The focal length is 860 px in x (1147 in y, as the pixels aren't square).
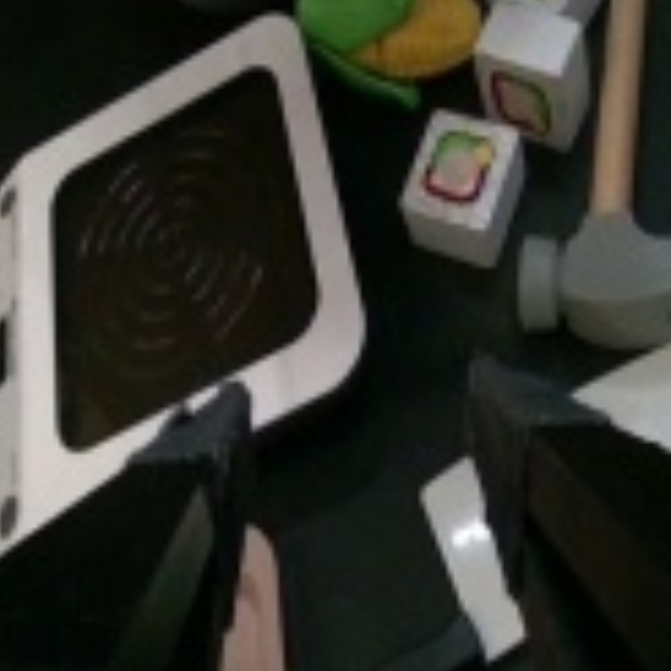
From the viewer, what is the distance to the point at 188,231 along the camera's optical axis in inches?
13.48

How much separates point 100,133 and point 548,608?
32.4 cm

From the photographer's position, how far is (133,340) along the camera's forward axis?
329 millimetres

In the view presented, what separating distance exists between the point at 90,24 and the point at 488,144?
0.25 metres

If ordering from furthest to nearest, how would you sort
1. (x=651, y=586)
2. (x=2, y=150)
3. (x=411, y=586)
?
(x=2, y=150), (x=411, y=586), (x=651, y=586)

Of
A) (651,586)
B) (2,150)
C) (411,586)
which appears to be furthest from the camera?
(2,150)

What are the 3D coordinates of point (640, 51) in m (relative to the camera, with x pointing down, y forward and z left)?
(-0.080, 0.320, -0.114)

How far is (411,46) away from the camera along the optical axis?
1.120 feet

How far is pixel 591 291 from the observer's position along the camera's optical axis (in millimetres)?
278

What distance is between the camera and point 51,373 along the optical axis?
33.5cm

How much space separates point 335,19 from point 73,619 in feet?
1.00

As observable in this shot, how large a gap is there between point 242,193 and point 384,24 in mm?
76

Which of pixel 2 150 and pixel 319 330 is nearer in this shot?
pixel 319 330

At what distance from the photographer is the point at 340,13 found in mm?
348

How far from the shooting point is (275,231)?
12.86 inches

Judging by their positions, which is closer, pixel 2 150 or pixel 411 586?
pixel 411 586

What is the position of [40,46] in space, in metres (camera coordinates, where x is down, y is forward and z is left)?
(-0.121, 0.472, 0.165)

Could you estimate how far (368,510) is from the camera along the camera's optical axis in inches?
11.79

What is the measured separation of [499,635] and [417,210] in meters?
0.12

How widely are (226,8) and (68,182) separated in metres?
0.10

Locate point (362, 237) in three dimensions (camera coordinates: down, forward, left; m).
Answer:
(-0.030, 0.344, -0.011)

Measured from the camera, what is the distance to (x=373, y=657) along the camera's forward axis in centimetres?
28.0

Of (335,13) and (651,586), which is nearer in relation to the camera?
(651,586)
